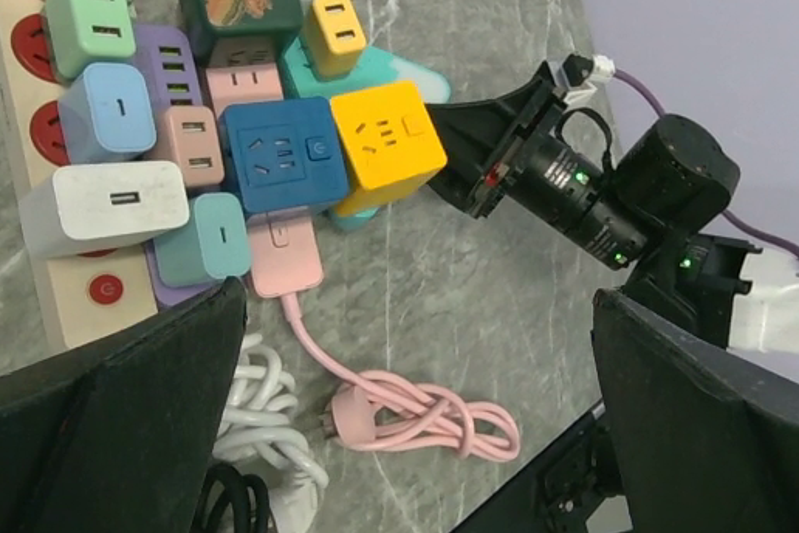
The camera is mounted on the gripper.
### Suppose this photo were printed on window glass so it reads correctly from indoors. Seen from outdoors, is the yellow socket cube at pixel 392,149 to the left or right of the blue cube plug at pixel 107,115? Format: JSON
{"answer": "left"}

### If the yellow socket cube at pixel 392,149 were knocked directly away from the blue cube plug, would it slide toward the right or left edge of the picture? Format: JSON
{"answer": "right"}

